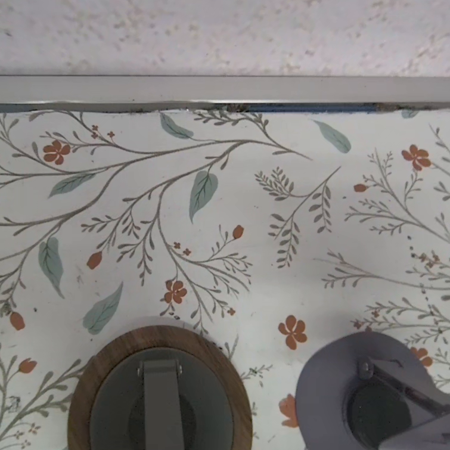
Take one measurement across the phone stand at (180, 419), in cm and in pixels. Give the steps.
Physical size: about 9.3 cm
Edges: (67, 429), (251, 414)
Size in pixels = sqrt((251 - 67)^2 + (429 - 414)^2) = 185 px
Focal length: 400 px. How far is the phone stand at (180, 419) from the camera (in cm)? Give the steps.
Distance = focal length * physical size / size in pixels = 400 * 9.3 / 185 = 20.1 cm
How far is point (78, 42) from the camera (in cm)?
27.0
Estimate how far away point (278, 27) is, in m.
0.274
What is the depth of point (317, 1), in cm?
25.8
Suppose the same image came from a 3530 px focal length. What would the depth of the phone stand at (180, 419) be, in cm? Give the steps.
Distance = focal length * physical size / size in pixels = 3530 * 9.3 / 185 = 177.5 cm
